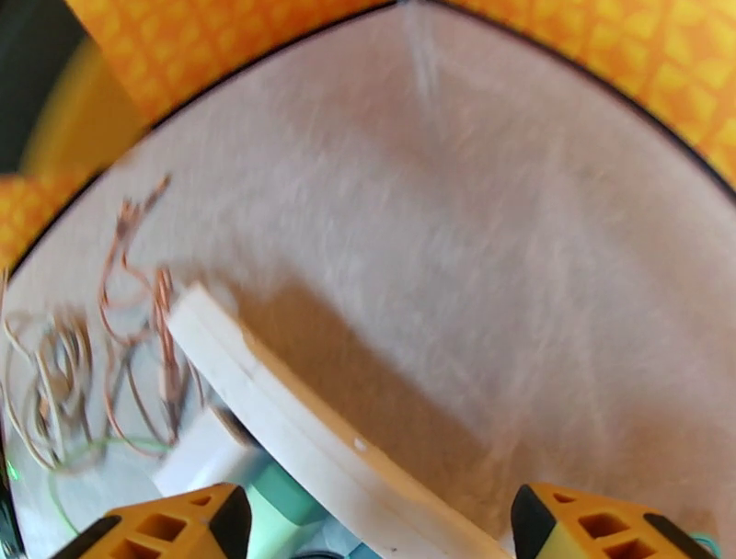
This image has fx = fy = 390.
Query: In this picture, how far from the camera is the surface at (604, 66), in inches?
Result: Estimated at 10.6 inches.
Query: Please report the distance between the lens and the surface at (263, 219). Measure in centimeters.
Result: About 25.5 centimeters from the camera.
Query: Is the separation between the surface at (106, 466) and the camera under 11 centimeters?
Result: Nope.
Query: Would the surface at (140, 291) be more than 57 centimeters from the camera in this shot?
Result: Nope.
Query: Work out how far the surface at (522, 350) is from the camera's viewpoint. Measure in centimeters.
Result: 18.6 centimeters or so.
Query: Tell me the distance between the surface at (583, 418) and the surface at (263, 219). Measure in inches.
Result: Just about 9.1 inches.
